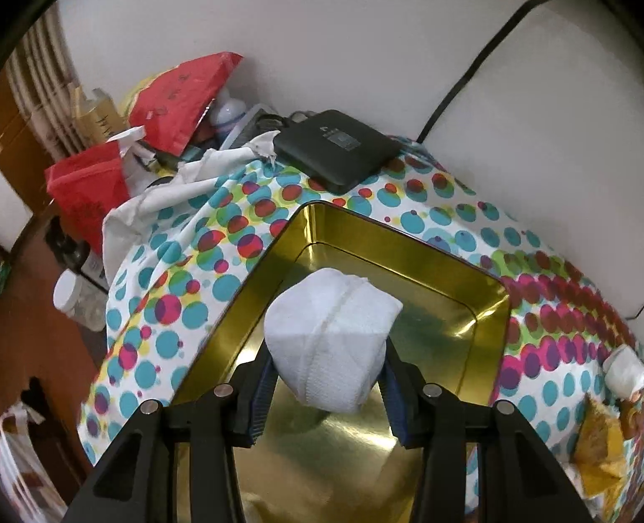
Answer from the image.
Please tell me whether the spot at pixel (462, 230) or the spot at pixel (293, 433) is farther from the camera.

The spot at pixel (462, 230) lies farther out.

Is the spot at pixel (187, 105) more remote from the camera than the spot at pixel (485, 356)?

Yes.

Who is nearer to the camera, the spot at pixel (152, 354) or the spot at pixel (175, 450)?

The spot at pixel (175, 450) sits closer.

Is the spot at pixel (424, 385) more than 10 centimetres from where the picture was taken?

No.

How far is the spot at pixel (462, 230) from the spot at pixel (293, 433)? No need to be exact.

22 centimetres

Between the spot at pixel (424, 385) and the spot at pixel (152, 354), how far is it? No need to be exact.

Looks like 20 centimetres.

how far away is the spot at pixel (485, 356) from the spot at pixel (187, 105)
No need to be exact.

42 centimetres

